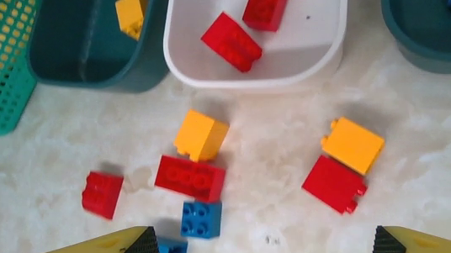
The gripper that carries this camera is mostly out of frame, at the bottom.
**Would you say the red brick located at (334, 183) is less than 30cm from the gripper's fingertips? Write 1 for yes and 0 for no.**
1

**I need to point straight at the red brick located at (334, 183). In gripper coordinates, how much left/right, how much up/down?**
5.4cm to the right, then 8.5cm down

